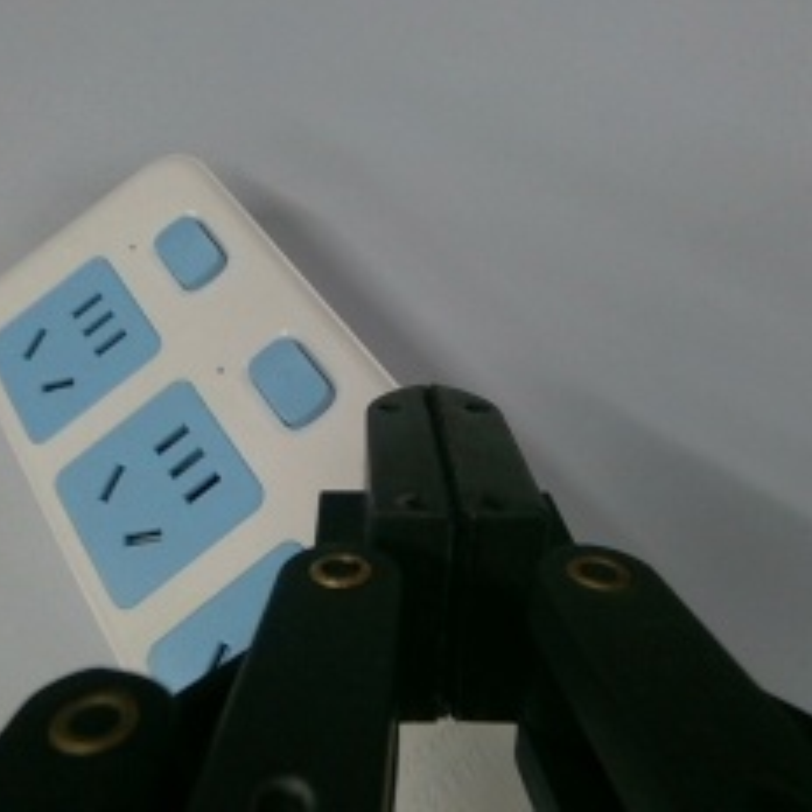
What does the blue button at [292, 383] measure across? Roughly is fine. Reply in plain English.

The real width of the blue button at [292, 383] is roughly 11 millimeters.

